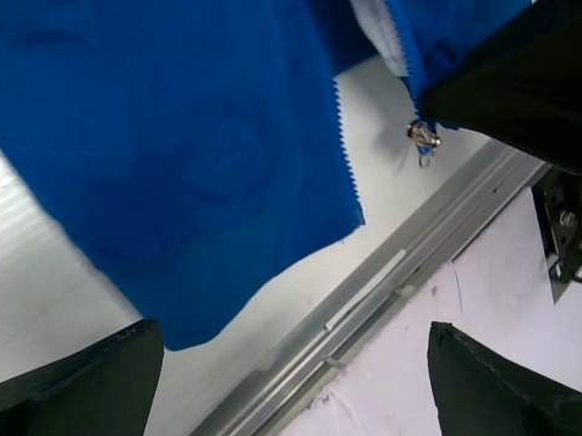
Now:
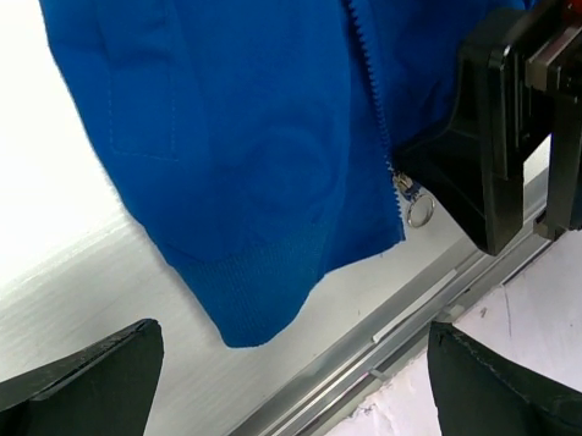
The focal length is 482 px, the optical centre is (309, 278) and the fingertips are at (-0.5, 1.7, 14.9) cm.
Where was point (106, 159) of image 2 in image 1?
[14, 156]
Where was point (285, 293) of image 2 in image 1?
[231, 287]
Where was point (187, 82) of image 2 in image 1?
[100, 66]
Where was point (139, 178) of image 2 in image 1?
[53, 177]
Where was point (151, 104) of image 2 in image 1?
[58, 91]
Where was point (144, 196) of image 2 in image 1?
[60, 195]
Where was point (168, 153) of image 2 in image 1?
[83, 147]
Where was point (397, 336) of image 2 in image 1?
[351, 321]
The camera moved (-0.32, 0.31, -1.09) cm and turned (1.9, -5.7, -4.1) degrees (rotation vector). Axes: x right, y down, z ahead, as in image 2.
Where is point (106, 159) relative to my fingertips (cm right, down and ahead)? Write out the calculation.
Same point in image 1: (14, 156)
Lens distortion: small, but the parallax is too slight for a reliable depth
Depth by eye ≈ 18.8 cm
Right of the camera = (x - centre x) × depth / focal length = (106 - 309) × 18.8 / 482 = -7.9 cm
Down from the camera = (y - centre y) × depth / focal length = (159 - 278) × 18.8 / 482 = -4.6 cm
From the fingertips = (right, down, depth) - fingertips = (-7.9, -4.6, 18.8) - (-0.5, 1.7, 14.9) = (-7.4, -6.3, 3.9) cm
Between the fingers? no
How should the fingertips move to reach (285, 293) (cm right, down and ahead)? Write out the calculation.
Same point in image 1: (231, 287)
Lens distortion: small
Corrected for the turn = (231, 287) rotated by (-1.9, 5.7, 4.1) degrees = (278, 299)
Disparity in x = 278 - 285 = -7 px, too small to triangulate
Depth by eye ≈ 21.8 cm
Right of the camera = (x - centre x) × depth / focal length = (285 - 309) × 21.8 / 482 = -1.1 cm
Down from the camera = (y - centre y) × depth / focal length = (293 - 278) × 21.8 / 482 = 0.7 cm
From the fingertips = (right, down, depth) - fingertips = (-1.1, 0.7, 21.8) - (-0.5, 1.7, 14.9) = (-0.6, -1.0, 6.9) cm
Between the fingers? no
